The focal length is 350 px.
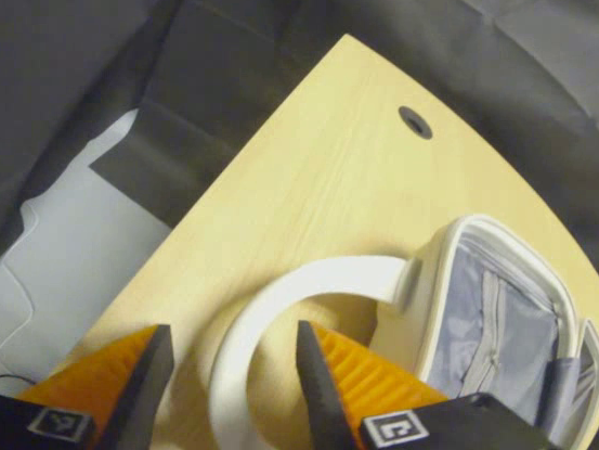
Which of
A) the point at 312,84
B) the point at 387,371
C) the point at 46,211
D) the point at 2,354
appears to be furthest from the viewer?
the point at 46,211

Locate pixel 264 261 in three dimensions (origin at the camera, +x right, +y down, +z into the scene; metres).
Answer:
(-0.022, 0.028, 0.228)

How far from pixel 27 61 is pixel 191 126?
2.240 ft

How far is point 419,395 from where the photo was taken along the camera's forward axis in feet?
0.300

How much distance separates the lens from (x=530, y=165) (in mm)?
780

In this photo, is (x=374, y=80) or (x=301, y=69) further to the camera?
(x=301, y=69)

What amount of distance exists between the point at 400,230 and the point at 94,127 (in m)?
0.873

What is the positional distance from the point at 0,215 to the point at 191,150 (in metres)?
0.677

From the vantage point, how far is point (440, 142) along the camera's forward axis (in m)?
0.462

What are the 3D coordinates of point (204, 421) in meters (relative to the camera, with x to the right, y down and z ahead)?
(-0.044, 0.121, 0.153)

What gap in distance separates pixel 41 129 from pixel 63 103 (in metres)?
0.082

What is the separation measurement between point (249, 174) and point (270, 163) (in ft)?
0.085

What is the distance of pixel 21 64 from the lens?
1.256 feet

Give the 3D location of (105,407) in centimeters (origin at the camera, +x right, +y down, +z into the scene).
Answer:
(-5.0, 6.0, 7.3)

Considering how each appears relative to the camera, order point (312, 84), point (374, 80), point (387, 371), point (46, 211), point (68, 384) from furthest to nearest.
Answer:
point (46, 211), point (374, 80), point (312, 84), point (387, 371), point (68, 384)

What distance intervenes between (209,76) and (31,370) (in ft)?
3.492

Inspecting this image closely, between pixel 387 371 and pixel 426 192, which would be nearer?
pixel 387 371

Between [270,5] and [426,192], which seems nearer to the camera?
[426,192]

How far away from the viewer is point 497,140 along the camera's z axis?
772mm

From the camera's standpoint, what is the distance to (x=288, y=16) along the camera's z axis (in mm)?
728

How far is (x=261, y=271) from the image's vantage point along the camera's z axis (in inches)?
8.75

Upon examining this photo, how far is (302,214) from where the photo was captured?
0.877ft

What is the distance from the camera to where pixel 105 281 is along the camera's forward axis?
81.7 centimetres
